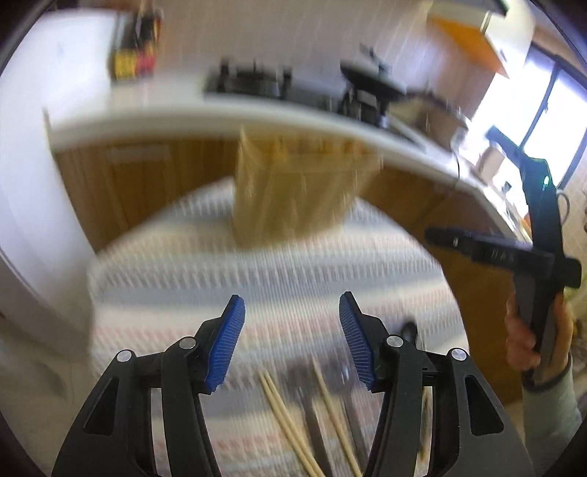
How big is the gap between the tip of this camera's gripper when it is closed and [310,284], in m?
0.171

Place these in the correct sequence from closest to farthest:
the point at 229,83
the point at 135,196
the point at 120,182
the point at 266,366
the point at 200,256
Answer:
the point at 266,366 < the point at 200,256 < the point at 120,182 < the point at 135,196 < the point at 229,83

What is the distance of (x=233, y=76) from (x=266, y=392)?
0.727 m

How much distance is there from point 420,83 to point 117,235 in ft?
5.070

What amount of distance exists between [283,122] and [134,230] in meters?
0.456

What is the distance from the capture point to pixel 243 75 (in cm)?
50.2

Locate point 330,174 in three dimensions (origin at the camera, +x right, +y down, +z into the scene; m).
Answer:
(0.040, -0.076, 0.236)

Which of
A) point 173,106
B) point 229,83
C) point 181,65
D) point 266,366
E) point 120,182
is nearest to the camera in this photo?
point 266,366

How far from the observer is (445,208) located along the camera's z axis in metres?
0.846

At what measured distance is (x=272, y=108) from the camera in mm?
407

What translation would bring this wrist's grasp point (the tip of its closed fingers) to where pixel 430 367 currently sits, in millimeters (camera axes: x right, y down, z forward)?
(51, 11, -67)

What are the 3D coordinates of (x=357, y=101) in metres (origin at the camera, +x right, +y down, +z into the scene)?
(0.230, -0.512, 0.673)

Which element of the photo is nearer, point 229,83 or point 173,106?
point 173,106

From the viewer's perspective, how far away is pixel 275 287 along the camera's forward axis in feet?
0.922

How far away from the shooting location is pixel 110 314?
0.188m

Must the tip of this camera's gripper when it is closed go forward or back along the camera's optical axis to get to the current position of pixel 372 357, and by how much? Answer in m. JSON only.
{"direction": "back", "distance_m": 0.060}

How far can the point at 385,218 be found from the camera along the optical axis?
44.6cm

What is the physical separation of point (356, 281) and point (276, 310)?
5.20 inches

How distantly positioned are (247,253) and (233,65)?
0.586 metres

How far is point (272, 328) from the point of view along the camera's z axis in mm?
246

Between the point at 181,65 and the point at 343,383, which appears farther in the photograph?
the point at 181,65

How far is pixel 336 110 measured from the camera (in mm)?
558

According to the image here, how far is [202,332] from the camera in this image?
8.5cm

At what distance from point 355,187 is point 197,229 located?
0.742 feet

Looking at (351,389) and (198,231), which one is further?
(198,231)

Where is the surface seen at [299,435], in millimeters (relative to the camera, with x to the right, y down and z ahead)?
(6, 204, 174)

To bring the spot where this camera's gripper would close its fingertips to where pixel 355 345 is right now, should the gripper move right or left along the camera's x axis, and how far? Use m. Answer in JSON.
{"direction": "right", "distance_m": 0.027}
